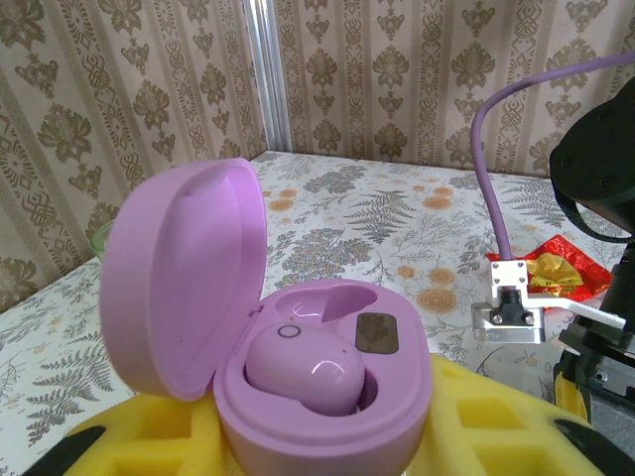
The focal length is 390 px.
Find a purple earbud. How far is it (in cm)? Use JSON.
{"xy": [305, 364], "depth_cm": 6.4}
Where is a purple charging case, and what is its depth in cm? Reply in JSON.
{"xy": [186, 317], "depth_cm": 7.6}
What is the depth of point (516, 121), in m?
0.638
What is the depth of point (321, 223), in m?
0.553
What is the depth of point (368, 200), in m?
0.600
